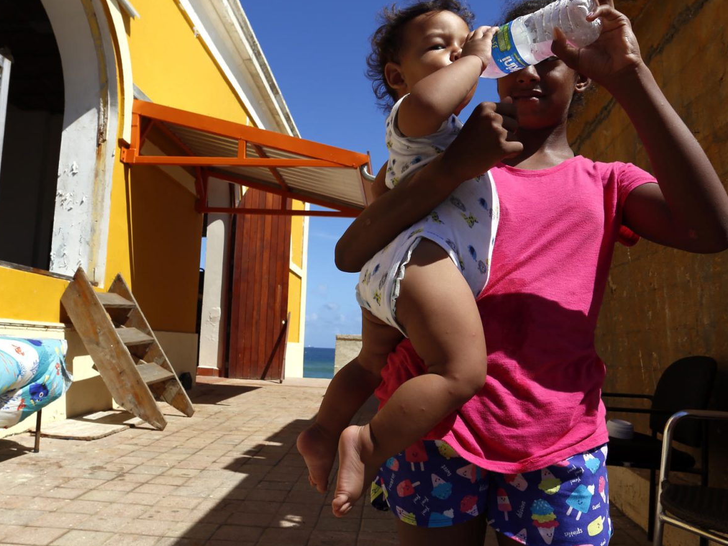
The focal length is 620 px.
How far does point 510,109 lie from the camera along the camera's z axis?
3.36 ft

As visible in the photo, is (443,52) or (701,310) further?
(701,310)

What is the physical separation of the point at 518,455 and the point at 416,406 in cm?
17

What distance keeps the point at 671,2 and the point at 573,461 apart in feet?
11.1

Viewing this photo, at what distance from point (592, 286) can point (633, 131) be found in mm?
3231

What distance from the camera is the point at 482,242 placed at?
105cm

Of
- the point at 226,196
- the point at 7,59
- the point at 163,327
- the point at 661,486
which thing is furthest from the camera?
the point at 226,196

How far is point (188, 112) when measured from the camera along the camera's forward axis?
6.56 meters

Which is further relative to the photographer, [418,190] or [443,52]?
[443,52]

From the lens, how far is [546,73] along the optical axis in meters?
1.14

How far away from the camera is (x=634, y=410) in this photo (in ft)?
9.88

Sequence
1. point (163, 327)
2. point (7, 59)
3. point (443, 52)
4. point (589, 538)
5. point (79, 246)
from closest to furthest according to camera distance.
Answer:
point (589, 538) → point (443, 52) → point (7, 59) → point (79, 246) → point (163, 327)

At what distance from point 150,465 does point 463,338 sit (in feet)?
12.5

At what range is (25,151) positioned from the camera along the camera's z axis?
9212mm

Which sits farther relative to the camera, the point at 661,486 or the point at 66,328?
the point at 66,328

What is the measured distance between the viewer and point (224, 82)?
10197 mm

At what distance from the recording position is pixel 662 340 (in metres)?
3.41

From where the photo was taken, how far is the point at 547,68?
1137 mm

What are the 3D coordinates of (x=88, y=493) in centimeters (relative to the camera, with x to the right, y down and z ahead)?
(-154, 123, 352)

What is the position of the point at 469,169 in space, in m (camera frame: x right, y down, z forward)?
(0.17, -0.16, 0.96)

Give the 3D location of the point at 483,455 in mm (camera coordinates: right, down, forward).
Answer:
(183, 278, 946)

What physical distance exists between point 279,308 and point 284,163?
5.61 m

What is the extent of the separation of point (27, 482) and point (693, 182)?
12.8ft
